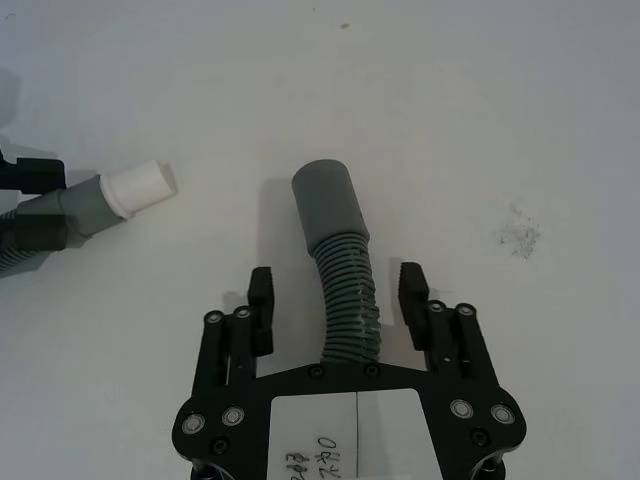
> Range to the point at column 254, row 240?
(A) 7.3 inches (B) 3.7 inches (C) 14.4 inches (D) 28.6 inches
(A)
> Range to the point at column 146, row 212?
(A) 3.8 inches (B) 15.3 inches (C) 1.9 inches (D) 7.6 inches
(D)
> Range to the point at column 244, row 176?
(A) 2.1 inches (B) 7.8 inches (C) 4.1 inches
(B)
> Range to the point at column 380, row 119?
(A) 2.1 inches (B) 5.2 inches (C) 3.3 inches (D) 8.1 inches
(D)
